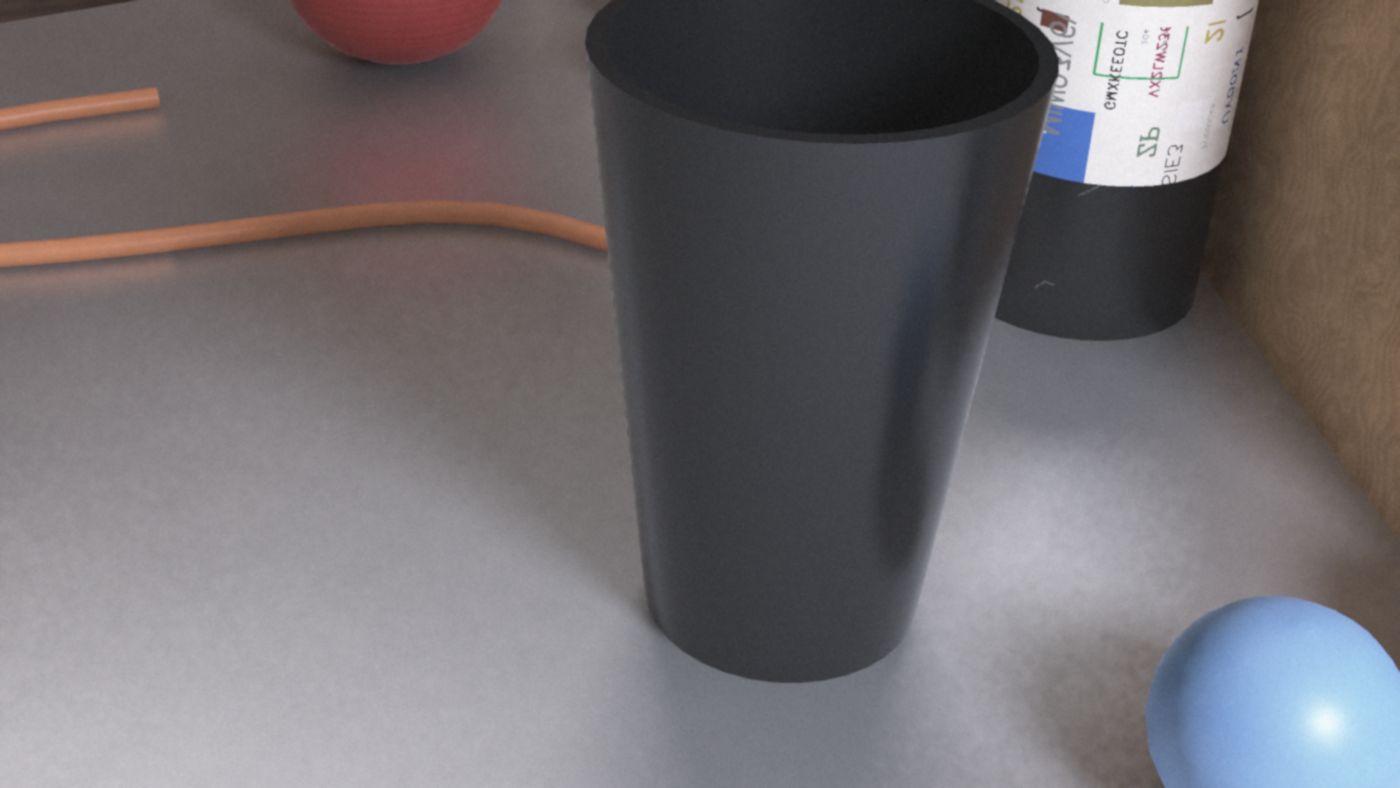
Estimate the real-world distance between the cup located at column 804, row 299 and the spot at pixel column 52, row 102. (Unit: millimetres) approx 310 mm
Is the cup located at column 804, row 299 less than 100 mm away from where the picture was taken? no
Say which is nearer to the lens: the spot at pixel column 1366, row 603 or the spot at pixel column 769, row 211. Pretty sure it's the spot at pixel column 769, row 211.
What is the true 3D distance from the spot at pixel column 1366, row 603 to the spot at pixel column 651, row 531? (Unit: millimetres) Roughly 138 mm.
